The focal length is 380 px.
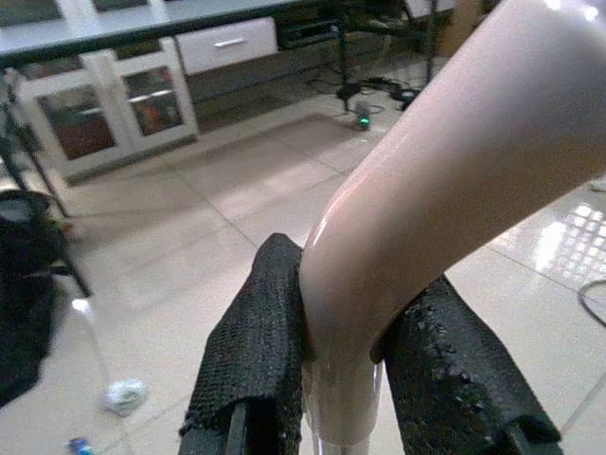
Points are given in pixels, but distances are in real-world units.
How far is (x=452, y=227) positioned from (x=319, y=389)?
0.050 metres

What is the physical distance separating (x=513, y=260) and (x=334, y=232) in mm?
1100

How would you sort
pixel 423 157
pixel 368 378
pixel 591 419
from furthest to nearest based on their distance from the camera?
pixel 591 419 → pixel 368 378 → pixel 423 157

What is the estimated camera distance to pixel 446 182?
5.5 cm

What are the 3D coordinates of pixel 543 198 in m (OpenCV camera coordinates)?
(0.036, -0.004, 0.058)

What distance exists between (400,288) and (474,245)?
1.3 centimetres

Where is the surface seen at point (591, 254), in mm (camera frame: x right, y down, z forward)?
(748, 78, 1004)

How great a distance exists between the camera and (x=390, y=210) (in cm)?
5.9

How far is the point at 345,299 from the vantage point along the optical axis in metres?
0.066

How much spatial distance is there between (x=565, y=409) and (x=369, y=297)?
2.852 feet

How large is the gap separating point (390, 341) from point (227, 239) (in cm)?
116.3

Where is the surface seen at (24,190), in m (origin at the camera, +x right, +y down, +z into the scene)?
(-0.648, -0.079, 0.883)

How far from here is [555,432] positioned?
54 mm

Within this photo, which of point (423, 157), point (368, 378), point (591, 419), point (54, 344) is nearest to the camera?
point (423, 157)

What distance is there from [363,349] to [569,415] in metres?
0.857

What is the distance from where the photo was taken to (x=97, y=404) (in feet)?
2.700

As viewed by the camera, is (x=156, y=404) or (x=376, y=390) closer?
(x=376, y=390)

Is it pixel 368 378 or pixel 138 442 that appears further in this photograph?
pixel 138 442

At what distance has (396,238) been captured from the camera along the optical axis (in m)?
0.059

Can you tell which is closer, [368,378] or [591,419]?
[368,378]

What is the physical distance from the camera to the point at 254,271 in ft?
0.245

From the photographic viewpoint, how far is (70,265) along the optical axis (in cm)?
102.1

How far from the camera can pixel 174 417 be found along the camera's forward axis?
78.2cm
